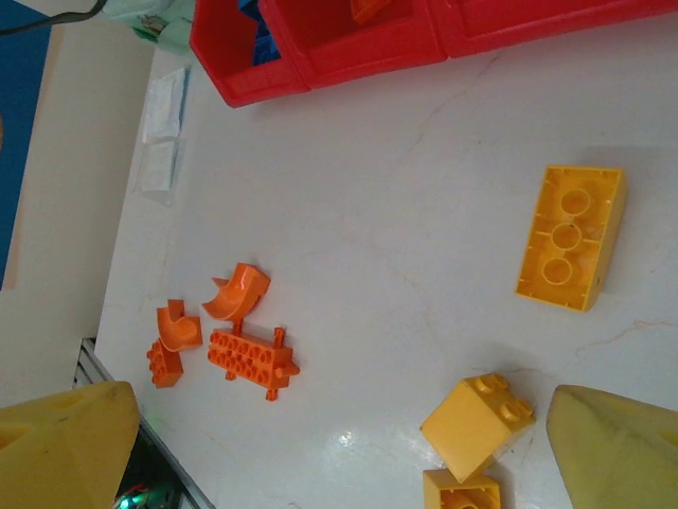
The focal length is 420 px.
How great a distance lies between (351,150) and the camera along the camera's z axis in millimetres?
321

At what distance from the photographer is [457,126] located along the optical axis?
258 millimetres

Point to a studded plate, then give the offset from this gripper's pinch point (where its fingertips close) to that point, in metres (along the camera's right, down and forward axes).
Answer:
[252, 361], offset (-0.071, 0.054, 0.250)

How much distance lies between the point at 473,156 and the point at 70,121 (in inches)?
25.37

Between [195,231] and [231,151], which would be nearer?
[231,151]

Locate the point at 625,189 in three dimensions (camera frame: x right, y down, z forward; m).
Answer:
(0.130, -0.029, 0.185)

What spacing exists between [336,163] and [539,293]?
18.9 cm

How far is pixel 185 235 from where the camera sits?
0.497 meters

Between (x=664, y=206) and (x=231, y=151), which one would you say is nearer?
(x=664, y=206)

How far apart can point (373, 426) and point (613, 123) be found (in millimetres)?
221

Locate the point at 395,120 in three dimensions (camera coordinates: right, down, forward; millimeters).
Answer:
(41, -95, 294)

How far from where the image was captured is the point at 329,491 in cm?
29.2

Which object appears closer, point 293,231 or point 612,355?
point 612,355

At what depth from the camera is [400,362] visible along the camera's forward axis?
0.869ft

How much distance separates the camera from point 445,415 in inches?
8.10

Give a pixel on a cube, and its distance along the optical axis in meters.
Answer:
[477, 423], 0.194 meters

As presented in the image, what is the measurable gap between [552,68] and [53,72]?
0.683m

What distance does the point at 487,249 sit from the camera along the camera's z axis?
0.235 m

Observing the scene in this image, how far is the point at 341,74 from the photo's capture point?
0.961 ft
